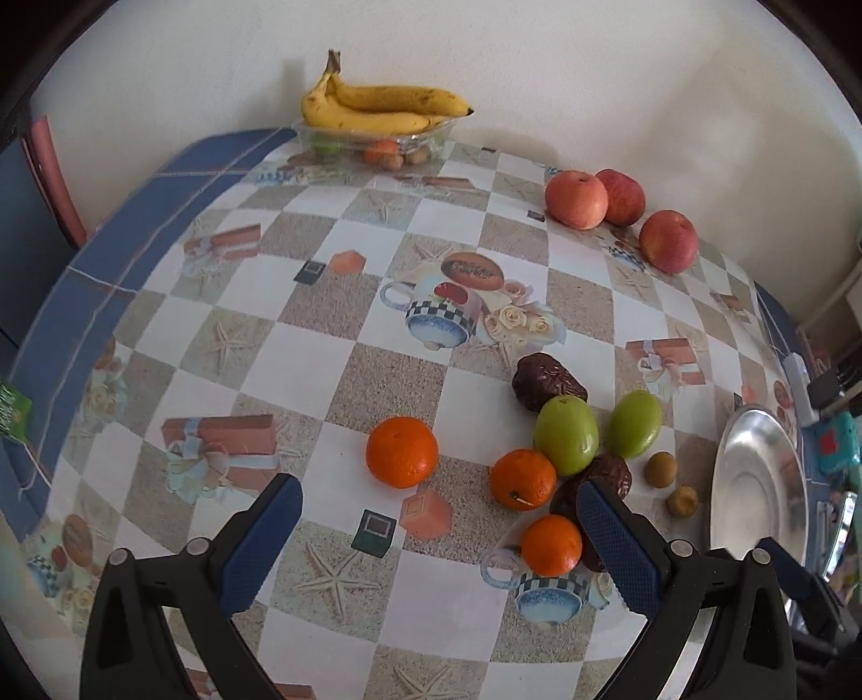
What would you say the width of the orange fruit at x=402, y=446 is?
Answer:
About 1.5 inches, judging by the image.
what is distance of the orange fruit at x=402, y=446 to the camera
Answer:
It's roughly 6.4 inches from the lens.
Give the depth of the dark brown wrinkled fruit at x=540, y=377 relative to the camera.
Answer:
That's 7.6 inches.
